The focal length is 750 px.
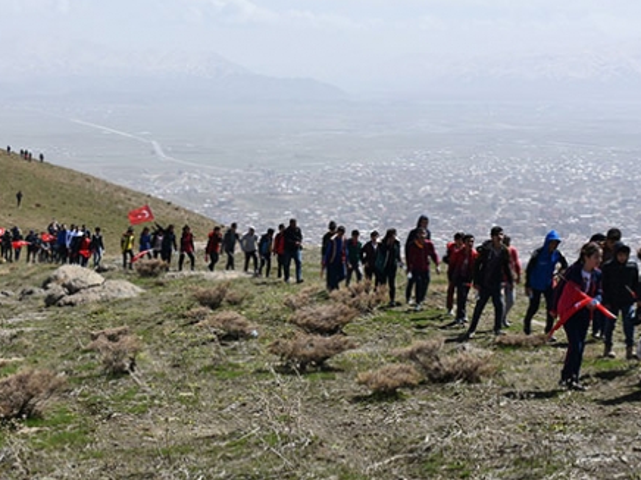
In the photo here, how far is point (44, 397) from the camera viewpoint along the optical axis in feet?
36.1

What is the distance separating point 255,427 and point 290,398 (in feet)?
4.29

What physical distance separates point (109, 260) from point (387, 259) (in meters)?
20.5

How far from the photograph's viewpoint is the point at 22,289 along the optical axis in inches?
923

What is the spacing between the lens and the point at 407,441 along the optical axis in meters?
8.79

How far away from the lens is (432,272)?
1265 inches

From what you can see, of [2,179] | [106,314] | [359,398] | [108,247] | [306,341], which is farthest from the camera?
[2,179]

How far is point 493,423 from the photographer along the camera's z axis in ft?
29.9

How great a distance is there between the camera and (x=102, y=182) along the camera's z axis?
249 feet

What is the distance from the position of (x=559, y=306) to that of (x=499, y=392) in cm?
149

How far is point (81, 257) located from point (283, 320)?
53.0ft

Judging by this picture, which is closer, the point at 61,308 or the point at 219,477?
the point at 219,477

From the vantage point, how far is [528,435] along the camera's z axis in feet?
28.3

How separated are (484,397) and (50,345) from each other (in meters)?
9.80

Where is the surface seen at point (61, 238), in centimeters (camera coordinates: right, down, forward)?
(-1122, -6, 3197)

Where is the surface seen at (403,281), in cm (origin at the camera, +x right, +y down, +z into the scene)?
(288, 143, 2633)

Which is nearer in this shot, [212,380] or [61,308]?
[212,380]

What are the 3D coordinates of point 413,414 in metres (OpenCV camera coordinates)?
(1.21, 2.27, 9.84)

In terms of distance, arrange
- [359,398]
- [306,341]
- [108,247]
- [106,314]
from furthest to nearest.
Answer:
[108,247] → [106,314] → [306,341] → [359,398]

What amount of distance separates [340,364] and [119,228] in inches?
1865

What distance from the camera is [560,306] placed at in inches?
420

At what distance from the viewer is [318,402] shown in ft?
35.2

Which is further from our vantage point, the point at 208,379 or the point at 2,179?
the point at 2,179
